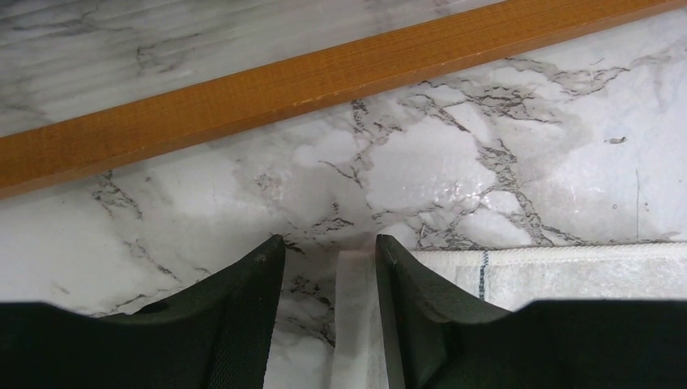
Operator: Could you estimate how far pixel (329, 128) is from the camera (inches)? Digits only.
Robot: 6.0
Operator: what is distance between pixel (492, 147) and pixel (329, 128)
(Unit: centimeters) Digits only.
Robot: 7.4
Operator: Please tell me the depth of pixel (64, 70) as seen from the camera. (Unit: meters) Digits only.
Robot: 0.144
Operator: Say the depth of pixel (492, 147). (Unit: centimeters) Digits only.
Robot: 15.8
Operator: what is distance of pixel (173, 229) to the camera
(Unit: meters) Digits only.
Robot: 0.150
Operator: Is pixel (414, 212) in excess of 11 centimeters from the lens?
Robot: yes
